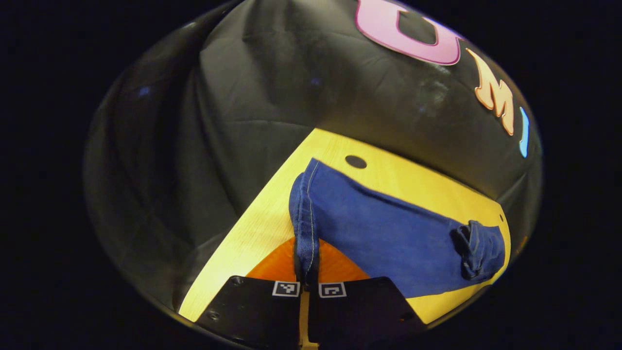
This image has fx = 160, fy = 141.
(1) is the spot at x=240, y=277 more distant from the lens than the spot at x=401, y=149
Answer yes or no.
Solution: No
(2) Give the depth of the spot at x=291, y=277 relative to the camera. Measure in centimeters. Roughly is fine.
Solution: 8
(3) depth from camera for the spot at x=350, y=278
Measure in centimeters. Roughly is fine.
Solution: 7
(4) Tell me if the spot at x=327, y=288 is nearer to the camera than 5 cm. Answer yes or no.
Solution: No
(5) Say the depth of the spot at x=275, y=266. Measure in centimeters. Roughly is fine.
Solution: 9
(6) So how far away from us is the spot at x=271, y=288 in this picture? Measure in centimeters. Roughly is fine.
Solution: 6
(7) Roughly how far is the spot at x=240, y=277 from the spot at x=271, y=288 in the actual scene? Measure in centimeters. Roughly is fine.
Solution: 2
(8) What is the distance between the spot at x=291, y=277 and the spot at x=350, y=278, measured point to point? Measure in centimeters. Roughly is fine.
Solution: 4
